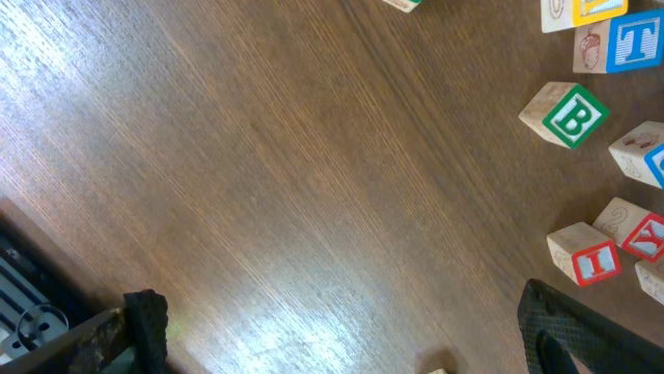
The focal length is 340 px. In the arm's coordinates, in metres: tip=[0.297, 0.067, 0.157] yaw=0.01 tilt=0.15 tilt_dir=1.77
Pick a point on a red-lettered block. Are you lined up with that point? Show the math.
Red-lettered block: at (630, 223)
Spot straight below the gripper: (338, 165)
Offset right in the image ~ 0.209 m
Offset up in the image ~ -0.031 m
Image right, in the arm's axes = (cos(yaw), sin(yaw)) = (cos(0.01), sin(0.01)) = (1.000, 0.010)
Image up, in the arm's axes = (-sin(yaw), cos(yaw)) = (-0.010, 1.000)
Move = offset right * image right + offset up * image up = 0.209 * (1.000, 0.010) + (-0.031) * (-0.010, 1.000) = (0.209, -0.029) m
New position = tip + move = (0.297, 0.067) + (0.209, -0.029) = (0.506, 0.038) m
Length of the move = sqrt(0.209**2 + (-0.029)**2) = 0.211 m
Lined up (within 0.02 m)? 0.211 >= 0.02, so no
